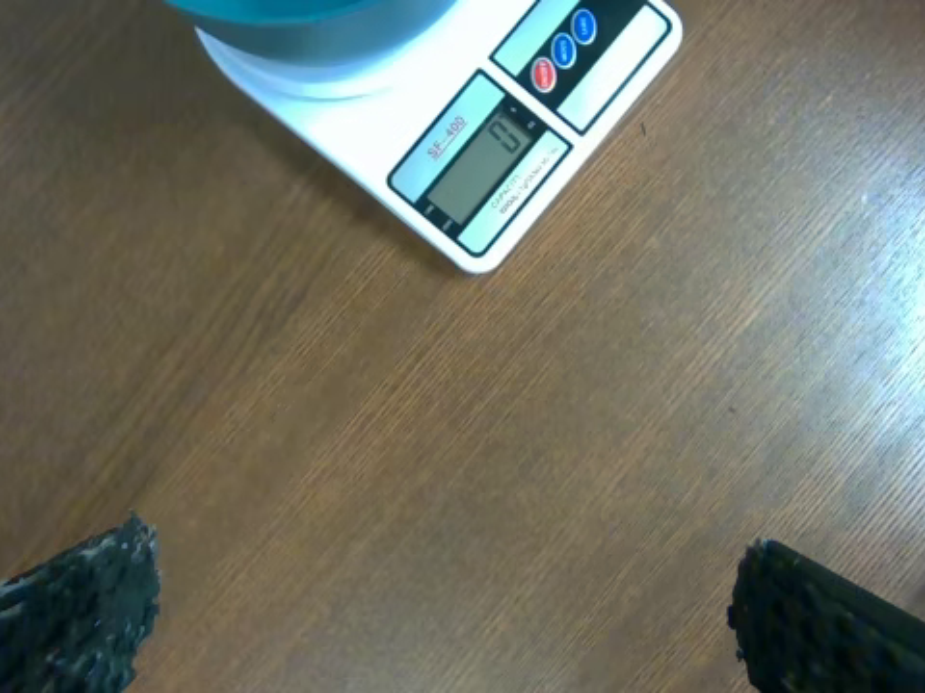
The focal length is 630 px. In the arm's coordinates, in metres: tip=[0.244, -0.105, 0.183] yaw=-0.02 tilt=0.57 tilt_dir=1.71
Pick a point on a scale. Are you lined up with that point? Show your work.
Scale: pixel (461, 122)
Going straight down, the gripper lands at: (493, 465)
Error right in the picture ≈ -0.015 m
Error up in the picture ≈ 0.155 m
Picture right, in the arm's axes = (cos(yaw), sin(yaw)) = (cos(-0.02), sin(-0.02)) = (1.000, -0.020)
Picture up, in the arm's axes = (-sin(yaw), cos(yaw)) = (0.020, 1.000)
Move = error right × picture right + error up × picture up = -0.015 × (1.000, -0.020) + 0.155 × (0.020, 1.000) = (-0.012, 0.155) m
Target = tip + move = (0.244, -0.105) + (-0.012, 0.155) = (0.232, 0.050) m
Length of the move = √((-0.012)² + 0.155²) = 0.155 m
Lined up (within 0.02 m)? 0.155 ≥ 0.02, so no
